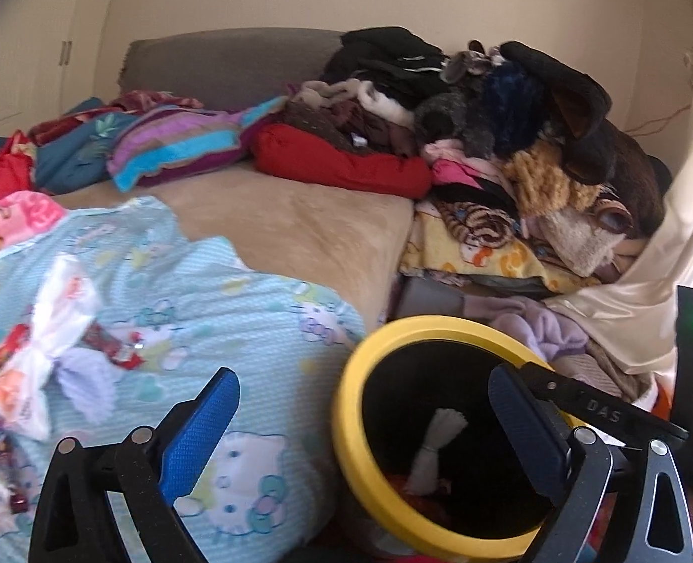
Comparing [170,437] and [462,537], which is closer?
[170,437]

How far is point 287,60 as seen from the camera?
1.204 metres

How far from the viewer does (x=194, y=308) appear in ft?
0.989

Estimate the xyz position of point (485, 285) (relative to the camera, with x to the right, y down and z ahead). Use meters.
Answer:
(0.403, 0.011, 0.831)

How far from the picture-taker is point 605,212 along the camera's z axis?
0.583 meters

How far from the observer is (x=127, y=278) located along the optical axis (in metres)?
0.310

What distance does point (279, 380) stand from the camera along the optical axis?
260mm

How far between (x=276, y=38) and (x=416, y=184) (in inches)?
46.36

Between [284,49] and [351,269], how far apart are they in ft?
4.529

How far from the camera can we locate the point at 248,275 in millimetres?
347

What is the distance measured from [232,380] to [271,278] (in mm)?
251

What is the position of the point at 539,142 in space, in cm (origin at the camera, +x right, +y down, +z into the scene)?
(52.6, -38.9, 66.3)

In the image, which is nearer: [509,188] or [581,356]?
[581,356]

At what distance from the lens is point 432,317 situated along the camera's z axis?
340 millimetres

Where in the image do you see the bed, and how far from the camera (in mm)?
[291,225], 544 mm

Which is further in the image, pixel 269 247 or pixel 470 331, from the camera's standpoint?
pixel 269 247

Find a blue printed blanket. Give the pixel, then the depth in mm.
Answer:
(241,350), 273 mm

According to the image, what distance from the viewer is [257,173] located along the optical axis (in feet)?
2.587

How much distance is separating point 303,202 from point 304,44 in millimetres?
1128
